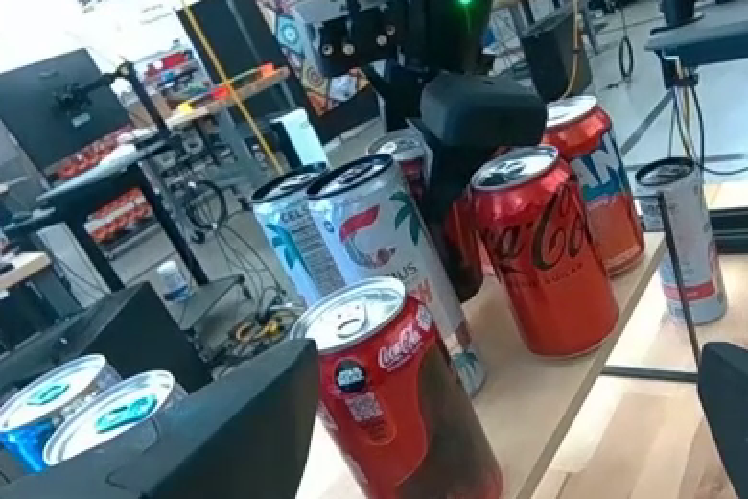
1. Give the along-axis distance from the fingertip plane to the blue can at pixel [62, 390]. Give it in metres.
0.146
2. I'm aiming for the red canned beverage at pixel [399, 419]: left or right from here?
left
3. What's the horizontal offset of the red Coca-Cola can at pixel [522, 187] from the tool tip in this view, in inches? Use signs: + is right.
1.1
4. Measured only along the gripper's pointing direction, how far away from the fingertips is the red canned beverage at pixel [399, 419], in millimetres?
123
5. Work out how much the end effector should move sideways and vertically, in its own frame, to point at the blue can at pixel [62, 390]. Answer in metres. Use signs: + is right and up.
(-0.189, -0.097)
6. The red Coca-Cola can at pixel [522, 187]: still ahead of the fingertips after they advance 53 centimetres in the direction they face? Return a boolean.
false
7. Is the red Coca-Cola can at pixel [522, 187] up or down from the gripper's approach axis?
down
